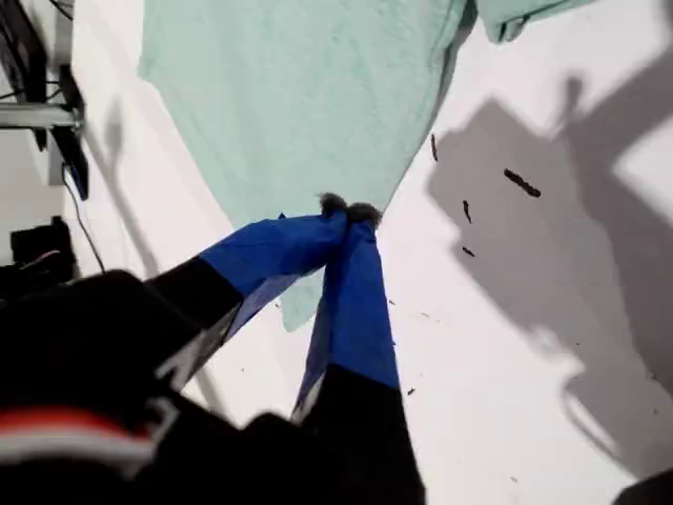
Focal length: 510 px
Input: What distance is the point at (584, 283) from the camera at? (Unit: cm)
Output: 17.7 centimeters
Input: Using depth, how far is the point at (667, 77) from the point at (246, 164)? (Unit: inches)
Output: 8.8 inches
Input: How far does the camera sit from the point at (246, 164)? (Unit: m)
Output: 0.313 meters
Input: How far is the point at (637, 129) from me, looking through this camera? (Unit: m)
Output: 0.154 meters
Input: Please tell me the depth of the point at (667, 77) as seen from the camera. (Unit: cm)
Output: 14.5 centimeters
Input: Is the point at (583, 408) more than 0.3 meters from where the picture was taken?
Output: no
